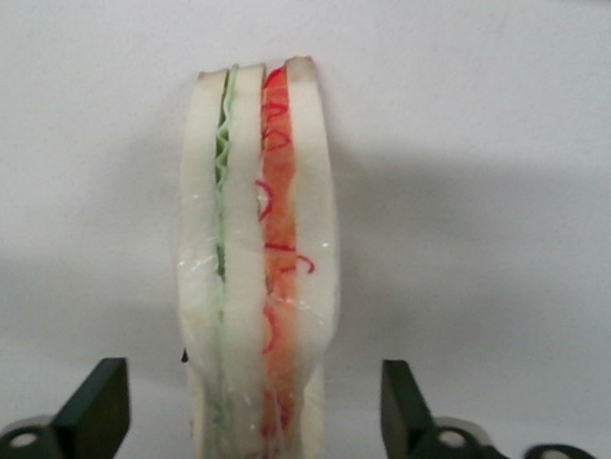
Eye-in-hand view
**Can you tell me whether the cream tray @ (514, 143) or the sandwich @ (257, 281) is closer to the camera? Reply in plain English.**
The sandwich, by the look of it.

**How far off is the spot at pixel (294, 81) from whoever took this picture? Reply in plain English.**
196 millimeters from the camera.

**Guess how far the spot at pixel (397, 63) is from the lens. Reply in plain English.**
Estimated at 207 millimeters.

**What's the distance from my viewpoint to the spot at pixel (342, 142)? Reply in plain English.**
Roughly 216 millimeters from the viewpoint.

**Give an estimate of the distance between the spot at pixel (429, 179) and the sandwich @ (257, 281). Reply in plain English.**
It's about 101 millimeters.

